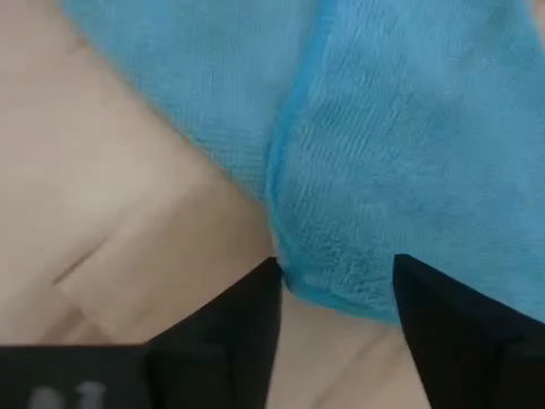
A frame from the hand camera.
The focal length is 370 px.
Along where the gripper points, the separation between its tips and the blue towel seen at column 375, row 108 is 1.2 inches.
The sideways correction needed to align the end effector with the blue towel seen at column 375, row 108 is 0.6 inches to the right.
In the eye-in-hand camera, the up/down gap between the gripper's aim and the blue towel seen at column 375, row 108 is 1.8 inches up.
